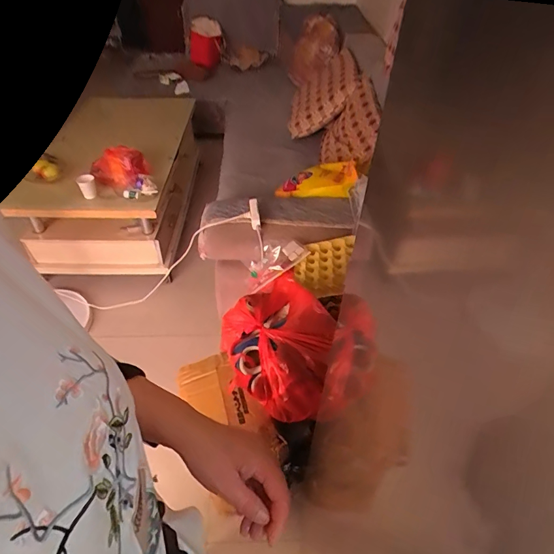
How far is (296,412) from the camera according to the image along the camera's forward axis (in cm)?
94.6

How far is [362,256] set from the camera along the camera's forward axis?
4.820 ft

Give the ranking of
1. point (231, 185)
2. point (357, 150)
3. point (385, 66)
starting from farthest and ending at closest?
1. point (231, 185)
2. point (357, 150)
3. point (385, 66)

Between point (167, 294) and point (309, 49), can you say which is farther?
point (309, 49)

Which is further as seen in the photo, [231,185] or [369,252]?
[231,185]

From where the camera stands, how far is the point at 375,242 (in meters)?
1.39

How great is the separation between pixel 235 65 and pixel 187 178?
0.94m

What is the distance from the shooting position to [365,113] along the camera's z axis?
5.205 ft

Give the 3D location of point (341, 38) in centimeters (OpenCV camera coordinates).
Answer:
(30.2, -111.8, 183.9)

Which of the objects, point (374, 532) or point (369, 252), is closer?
point (374, 532)

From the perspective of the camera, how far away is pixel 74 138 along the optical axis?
6.142 ft

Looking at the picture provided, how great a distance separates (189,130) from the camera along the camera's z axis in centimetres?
217.9

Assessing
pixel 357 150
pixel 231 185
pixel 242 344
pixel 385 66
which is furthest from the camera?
pixel 231 185

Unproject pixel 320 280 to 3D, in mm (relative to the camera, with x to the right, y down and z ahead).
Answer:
(134, 11, 1206)

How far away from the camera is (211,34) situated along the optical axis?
2445mm

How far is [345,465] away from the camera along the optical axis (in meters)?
1.02

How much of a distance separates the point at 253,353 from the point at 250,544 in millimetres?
668

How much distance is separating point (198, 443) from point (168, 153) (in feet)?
5.88

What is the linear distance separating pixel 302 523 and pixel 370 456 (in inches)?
17.17

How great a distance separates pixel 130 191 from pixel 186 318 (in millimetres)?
603

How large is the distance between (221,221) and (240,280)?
22.6 cm

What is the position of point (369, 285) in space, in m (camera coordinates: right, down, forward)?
(0.355, 0.031, 1.504)

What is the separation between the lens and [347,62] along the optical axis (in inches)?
68.82
